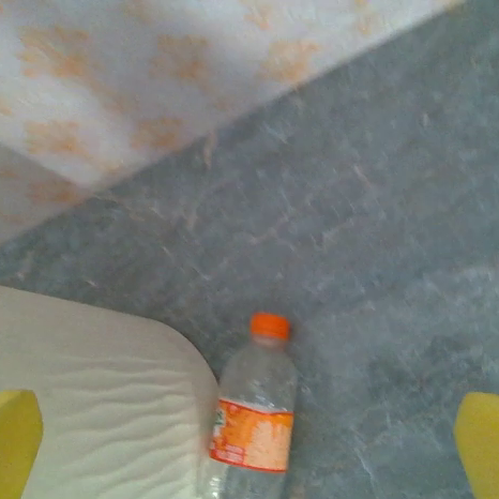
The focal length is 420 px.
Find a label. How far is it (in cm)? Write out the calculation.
Pixel: (251, 438)
Edges: (214, 430), (289, 444)
Size in the image = √((289 − 214)² + (444 − 430)²) = 76 px
Real size ≈ 5.6 cm
Distance from the camera = focal length × real size / size in the image = 420 × 5.6 / 76 = 30.9 cm
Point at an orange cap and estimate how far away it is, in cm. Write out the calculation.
Pixel: (268, 326)
Edges: (251, 322), (290, 328)
Size in the image = √((290 − 251)² + (328 − 322)²) = 39 px
Real size ≈ 3.2 cm
Distance from the camera = focal length × real size / size in the image = 420 × 3.2 / 39 = 34.5 cm
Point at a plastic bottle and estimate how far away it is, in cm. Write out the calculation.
Pixel: (244, 468)
Edges: (217, 409), (292, 424)
Size in the image = √((292 − 217)² + (424 − 409)²) = 76 px
Real size ≈ 5.6 cm
Distance from the camera = focal length × real size / size in the image = 420 × 5.6 / 76 = 30.9 cm
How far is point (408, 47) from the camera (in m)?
0.362
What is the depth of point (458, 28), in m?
0.347
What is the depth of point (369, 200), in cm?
34.8
